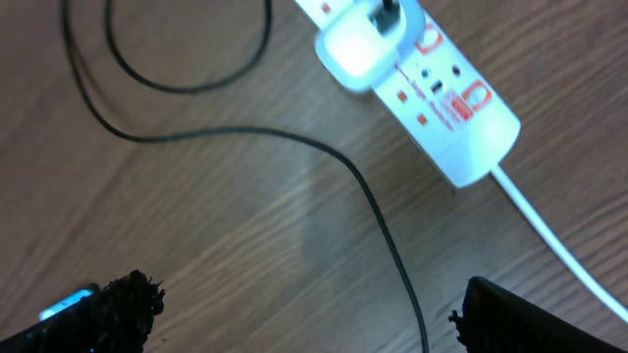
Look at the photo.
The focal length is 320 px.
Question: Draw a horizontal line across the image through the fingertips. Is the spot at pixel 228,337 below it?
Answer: yes

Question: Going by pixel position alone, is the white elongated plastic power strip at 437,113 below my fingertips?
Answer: no

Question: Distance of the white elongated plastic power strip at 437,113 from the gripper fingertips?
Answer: 182 mm

